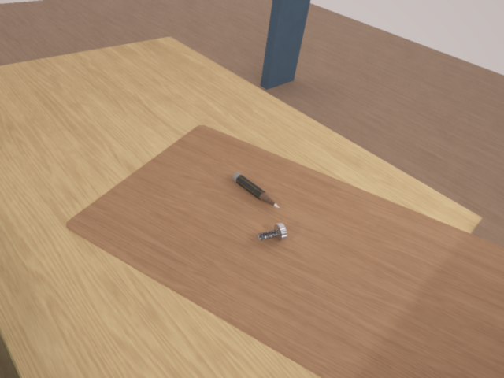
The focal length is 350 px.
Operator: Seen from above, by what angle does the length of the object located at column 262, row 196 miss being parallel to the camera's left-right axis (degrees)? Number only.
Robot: 43
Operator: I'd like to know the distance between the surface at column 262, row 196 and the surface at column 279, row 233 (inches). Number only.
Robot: 3.5
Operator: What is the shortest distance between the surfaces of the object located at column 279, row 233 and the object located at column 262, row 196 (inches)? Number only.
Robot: 1.8
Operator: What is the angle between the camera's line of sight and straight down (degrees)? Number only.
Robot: 48
